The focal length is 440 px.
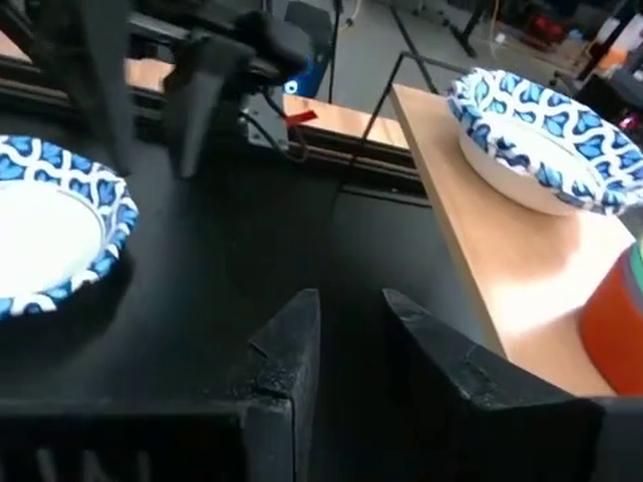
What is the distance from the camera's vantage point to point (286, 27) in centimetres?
24.7

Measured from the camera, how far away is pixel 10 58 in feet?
1.579

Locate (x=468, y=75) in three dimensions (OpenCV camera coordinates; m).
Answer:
(0.128, -0.144, 0.381)

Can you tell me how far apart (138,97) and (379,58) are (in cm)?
316.1

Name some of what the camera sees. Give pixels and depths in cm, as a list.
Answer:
- shelf (513, 280): 28.5 cm

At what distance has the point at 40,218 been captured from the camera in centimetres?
36.1

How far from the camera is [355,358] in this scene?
0.377 meters

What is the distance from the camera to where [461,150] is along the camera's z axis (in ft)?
1.282

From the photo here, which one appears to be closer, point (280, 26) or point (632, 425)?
point (632, 425)

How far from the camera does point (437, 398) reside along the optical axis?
7.0 cm

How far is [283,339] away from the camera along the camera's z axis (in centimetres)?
7.7

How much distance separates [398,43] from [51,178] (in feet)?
12.697

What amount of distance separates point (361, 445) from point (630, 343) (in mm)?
192

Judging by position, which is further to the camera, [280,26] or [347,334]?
[347,334]

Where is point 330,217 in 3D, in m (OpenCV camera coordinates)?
(0.010, -0.027, 0.498)

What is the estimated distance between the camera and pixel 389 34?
12.664 feet

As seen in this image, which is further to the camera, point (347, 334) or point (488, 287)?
point (347, 334)

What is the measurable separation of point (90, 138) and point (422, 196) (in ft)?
1.342
